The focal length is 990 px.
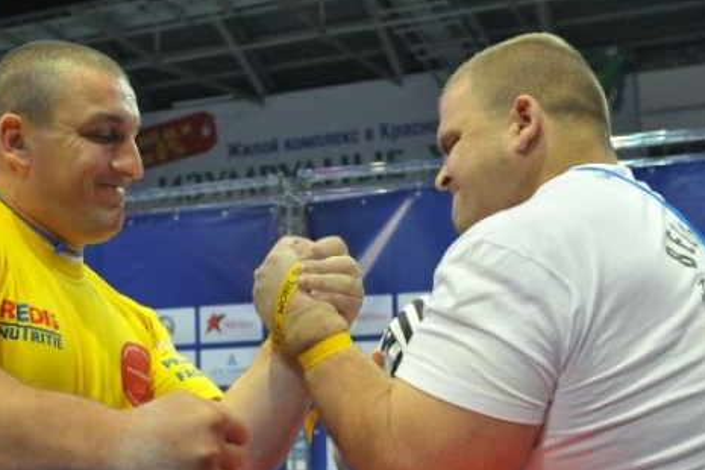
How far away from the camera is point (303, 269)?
142cm

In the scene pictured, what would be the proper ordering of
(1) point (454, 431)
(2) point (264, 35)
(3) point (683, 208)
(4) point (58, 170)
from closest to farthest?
(1) point (454, 431) → (4) point (58, 170) → (3) point (683, 208) → (2) point (264, 35)

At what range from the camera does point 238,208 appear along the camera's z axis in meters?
5.12

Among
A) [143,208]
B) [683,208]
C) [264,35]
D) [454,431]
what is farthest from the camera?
[264,35]

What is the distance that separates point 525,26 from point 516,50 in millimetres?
10773

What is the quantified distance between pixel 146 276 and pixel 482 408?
434 cm

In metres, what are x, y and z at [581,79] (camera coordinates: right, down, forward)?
(0.33, -0.23, 1.51)

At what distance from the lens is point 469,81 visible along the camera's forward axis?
5.02ft

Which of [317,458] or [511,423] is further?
[317,458]

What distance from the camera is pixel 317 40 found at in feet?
41.6

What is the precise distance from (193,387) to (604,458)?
85 centimetres

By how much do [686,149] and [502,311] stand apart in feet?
28.4

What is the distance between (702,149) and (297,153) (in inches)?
210

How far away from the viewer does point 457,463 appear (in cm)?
111

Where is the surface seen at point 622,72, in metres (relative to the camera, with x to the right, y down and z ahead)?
(3.03, -1.83, 11.73)

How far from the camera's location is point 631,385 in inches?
44.6

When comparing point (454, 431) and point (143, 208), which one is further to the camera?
point (143, 208)

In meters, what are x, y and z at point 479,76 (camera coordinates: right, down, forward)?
(0.19, -0.23, 1.52)

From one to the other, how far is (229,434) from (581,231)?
515 millimetres

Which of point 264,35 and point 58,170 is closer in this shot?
point 58,170

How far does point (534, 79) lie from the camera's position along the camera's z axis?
1490 millimetres

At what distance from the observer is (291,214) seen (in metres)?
5.03

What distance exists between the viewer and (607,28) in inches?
485
